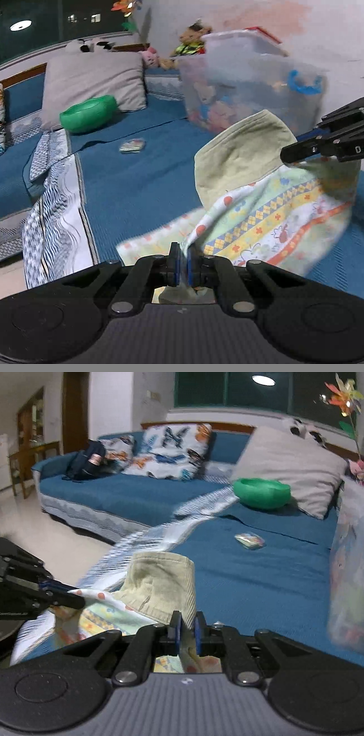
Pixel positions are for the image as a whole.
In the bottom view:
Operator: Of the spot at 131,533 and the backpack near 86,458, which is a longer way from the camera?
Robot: backpack near 86,458
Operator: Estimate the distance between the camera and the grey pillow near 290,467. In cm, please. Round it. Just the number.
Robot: 89
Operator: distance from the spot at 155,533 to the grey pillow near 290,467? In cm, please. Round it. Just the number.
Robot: 80
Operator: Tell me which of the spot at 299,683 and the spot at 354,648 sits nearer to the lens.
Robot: spot at 299,683
